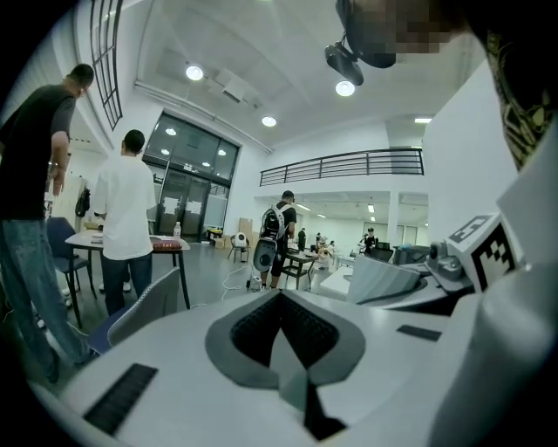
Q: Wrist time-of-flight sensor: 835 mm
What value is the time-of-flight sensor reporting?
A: The time-of-flight sensor is reporting 835 mm.
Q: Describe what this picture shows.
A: A wide-angle view past a dark gripper over a pale tabletop shows several people standing around tables in a bright, open room with a railed upper level.
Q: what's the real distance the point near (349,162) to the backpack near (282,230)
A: Estimated: 3.37 meters.
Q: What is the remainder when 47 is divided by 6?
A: The remainder is 5.
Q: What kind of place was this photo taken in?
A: It was taken in a large indoor room with white walls, a high ceiling and an upper level with a railing.
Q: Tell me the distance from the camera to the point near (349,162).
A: It's 3.58 meters away.
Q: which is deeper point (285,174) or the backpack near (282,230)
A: Point (285,174) is the farther one.
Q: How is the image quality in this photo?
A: The room is brightly lit, but the picture is somewhat soft, with fisheye distortion and dark corners.
